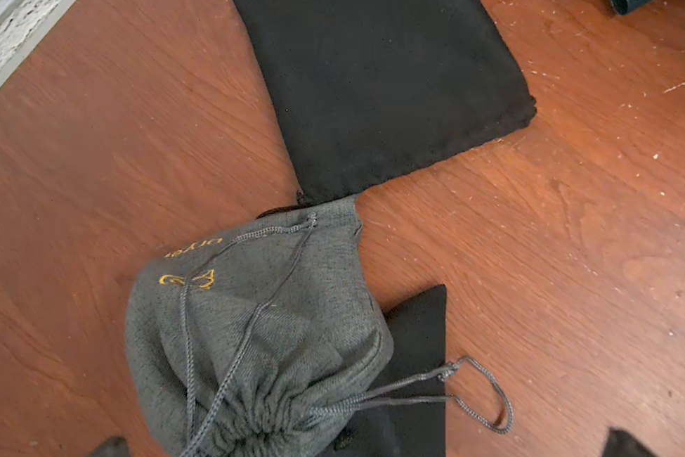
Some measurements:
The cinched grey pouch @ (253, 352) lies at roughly 230 mm from the camera.
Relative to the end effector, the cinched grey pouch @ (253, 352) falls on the left.
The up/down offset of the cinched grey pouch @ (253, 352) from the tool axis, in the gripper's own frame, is 85 mm down.
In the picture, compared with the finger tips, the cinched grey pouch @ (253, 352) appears higher.
